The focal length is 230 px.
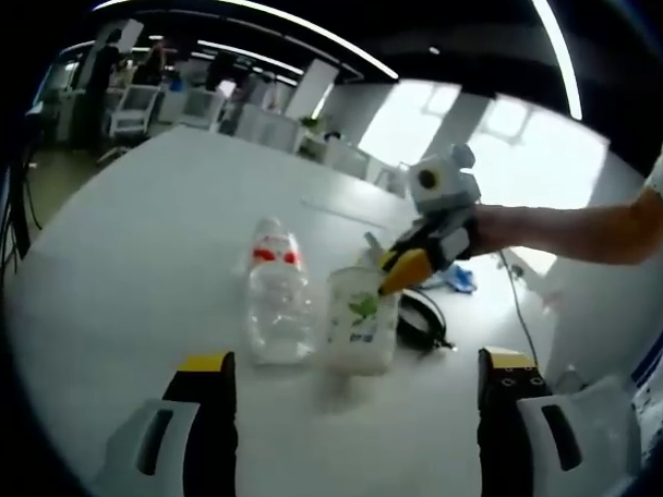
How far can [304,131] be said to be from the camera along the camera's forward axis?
132.26 inches

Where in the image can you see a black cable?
[426, 319]

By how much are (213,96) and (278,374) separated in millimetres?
2565

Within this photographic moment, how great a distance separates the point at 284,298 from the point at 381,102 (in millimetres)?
5024

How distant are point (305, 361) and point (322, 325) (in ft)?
0.17

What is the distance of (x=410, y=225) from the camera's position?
0.83 meters

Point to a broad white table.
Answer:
(143,238)

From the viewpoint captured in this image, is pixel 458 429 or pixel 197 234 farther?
pixel 197 234

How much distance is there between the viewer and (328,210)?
0.54 meters

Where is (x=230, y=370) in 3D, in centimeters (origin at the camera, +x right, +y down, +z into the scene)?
(-4.8, 5.6, 9.0)

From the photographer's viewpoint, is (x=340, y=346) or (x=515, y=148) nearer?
(x=340, y=346)

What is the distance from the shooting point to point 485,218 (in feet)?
0.78

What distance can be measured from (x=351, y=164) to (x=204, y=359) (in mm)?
1781

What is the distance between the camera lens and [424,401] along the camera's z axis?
18.5cm

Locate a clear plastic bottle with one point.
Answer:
(277, 299)

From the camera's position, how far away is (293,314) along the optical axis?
16.5cm

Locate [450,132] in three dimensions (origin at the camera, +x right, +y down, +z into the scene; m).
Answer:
(1.658, -1.679, 2.682)

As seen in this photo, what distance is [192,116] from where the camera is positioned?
5.794ft

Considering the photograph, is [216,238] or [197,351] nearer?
[197,351]

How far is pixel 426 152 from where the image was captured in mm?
3029

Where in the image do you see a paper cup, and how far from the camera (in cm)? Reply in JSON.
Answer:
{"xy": [361, 319], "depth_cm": 17.4}
